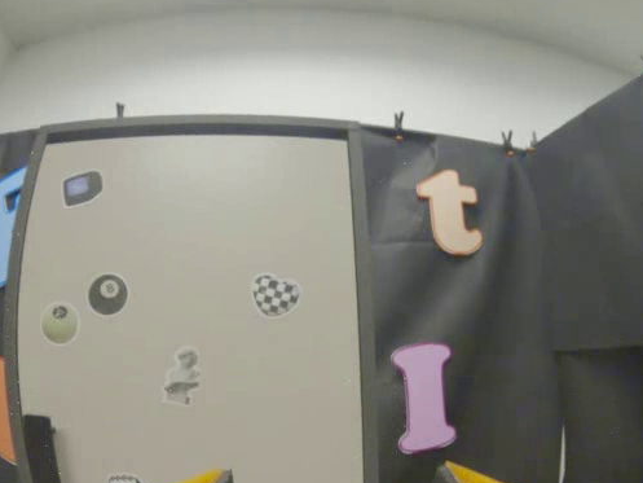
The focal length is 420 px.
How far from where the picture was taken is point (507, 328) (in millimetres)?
1023

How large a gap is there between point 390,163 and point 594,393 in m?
0.897

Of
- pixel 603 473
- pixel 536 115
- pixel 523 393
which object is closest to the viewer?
pixel 603 473

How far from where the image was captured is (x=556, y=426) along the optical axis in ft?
2.818

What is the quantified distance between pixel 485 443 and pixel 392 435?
0.927 feet

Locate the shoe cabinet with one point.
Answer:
(206, 381)

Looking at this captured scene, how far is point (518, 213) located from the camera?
3.504ft

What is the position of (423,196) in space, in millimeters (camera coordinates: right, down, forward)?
(285, -152, 1150)

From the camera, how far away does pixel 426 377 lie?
98.5 centimetres

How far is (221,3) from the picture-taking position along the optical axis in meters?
1.912

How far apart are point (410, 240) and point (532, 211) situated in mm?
357

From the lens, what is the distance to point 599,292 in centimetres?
78.4

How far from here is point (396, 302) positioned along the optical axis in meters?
1.055

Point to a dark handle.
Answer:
[45, 470]

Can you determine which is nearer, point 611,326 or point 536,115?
point 611,326

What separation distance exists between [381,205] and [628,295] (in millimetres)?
689

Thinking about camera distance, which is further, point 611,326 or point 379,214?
point 379,214

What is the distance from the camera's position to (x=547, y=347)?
938 millimetres

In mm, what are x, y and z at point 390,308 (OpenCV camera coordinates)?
(176, 195, 1047)
